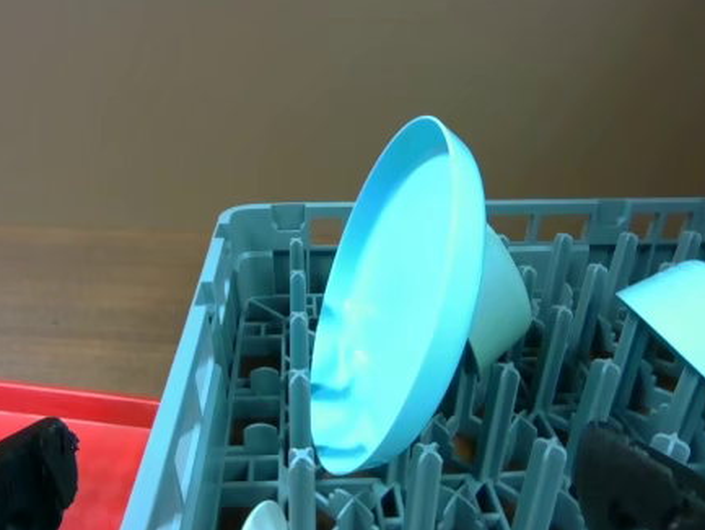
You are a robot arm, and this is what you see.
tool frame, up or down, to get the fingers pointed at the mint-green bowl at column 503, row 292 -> down
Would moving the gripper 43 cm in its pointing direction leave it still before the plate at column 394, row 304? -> No
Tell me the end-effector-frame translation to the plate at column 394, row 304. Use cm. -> right 4.2, down 9.1 and forward 20.7
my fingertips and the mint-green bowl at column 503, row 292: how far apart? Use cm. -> 24.2
